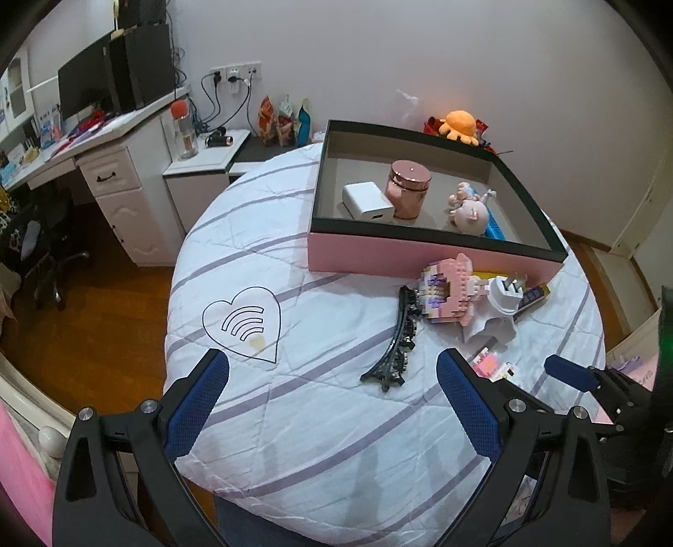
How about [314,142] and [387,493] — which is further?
[314,142]

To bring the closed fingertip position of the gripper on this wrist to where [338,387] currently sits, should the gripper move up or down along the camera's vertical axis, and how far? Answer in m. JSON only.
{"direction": "down", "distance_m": 0.042}

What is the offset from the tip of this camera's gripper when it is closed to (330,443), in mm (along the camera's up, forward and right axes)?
(-74, 14, 0)

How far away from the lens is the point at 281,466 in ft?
0.44

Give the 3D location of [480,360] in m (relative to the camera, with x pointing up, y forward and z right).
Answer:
(-0.064, 0.169, 0.116)

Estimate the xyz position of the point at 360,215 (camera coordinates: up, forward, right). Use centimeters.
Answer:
(6.2, 25.4, 3.0)

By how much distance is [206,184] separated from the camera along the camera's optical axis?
91.4 cm

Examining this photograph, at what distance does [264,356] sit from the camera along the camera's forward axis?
0.18 m

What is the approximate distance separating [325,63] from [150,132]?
2.536ft

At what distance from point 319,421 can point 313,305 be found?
0.09 meters

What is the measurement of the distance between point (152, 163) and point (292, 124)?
609 millimetres

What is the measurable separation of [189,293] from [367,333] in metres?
0.16

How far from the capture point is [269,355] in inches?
7.09

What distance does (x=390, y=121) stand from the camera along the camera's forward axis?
100.7 cm

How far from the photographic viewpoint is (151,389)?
29.62 inches

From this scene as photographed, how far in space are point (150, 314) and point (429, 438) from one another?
1185mm

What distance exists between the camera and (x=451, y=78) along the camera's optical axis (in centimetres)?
83.1

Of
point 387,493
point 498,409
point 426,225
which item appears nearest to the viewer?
point 498,409

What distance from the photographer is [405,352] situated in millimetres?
178

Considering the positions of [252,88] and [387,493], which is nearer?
[387,493]

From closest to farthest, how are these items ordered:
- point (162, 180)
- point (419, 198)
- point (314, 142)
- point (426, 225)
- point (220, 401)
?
point (220, 401) < point (419, 198) < point (426, 225) < point (162, 180) < point (314, 142)

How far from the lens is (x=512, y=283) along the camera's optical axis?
17.6 centimetres

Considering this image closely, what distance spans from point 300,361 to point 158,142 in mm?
1074

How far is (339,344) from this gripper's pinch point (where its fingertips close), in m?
0.06

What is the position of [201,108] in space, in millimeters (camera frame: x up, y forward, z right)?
(823, 951, -628)

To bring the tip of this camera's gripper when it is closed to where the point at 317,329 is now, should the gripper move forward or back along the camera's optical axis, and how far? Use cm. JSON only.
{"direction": "forward", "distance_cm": 6.6}

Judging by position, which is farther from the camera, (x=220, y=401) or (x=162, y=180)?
(x=162, y=180)
